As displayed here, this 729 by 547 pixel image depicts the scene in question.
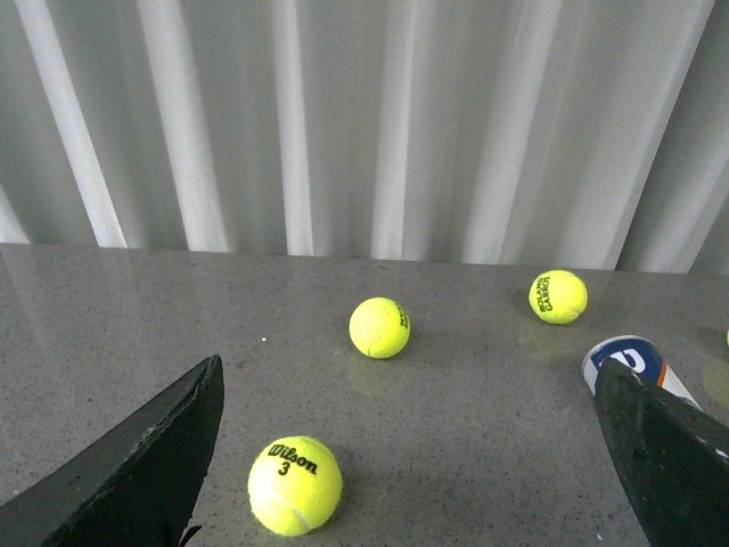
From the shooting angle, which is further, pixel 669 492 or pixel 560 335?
pixel 560 335

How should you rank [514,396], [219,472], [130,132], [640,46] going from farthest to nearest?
[130,132] → [640,46] → [514,396] → [219,472]

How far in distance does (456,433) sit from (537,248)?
1.336ft

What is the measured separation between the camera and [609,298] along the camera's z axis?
65.7cm

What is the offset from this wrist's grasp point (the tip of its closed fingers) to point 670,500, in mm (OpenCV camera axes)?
(44, 17, -23)

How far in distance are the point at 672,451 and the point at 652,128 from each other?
2.129ft

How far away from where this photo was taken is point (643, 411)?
0.084 m

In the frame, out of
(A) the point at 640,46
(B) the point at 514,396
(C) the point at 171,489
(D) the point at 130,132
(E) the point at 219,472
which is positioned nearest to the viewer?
(C) the point at 171,489

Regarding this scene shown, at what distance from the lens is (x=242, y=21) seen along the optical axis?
55.7 cm

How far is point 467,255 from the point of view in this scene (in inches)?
28.40

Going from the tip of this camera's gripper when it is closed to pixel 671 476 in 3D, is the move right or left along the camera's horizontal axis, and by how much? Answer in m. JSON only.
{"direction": "right", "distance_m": 0.044}

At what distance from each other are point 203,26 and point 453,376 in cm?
50.3

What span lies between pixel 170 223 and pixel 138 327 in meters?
0.240

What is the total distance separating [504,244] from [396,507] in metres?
0.452

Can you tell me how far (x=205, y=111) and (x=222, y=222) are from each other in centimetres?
16.2

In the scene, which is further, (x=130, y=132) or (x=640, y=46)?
(x=130, y=132)

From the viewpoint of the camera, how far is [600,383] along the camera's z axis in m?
0.098

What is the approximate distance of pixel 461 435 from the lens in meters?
0.426

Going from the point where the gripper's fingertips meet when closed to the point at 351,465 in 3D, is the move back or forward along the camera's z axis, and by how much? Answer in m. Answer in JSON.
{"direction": "forward", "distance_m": 0.290}

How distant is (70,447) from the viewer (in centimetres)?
39.0

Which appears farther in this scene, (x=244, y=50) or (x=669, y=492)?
(x=244, y=50)

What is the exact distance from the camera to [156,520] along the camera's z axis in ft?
0.245

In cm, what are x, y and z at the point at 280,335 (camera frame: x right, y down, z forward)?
(-9.8, 6.5, 53.6)

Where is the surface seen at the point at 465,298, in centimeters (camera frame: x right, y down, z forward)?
(14.1, 2.5, 63.2)

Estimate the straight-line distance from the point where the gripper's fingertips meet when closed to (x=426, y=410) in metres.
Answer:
0.369

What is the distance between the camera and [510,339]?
0.559 metres

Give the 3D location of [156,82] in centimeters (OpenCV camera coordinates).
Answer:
(-26.4, -25.2, 57.5)
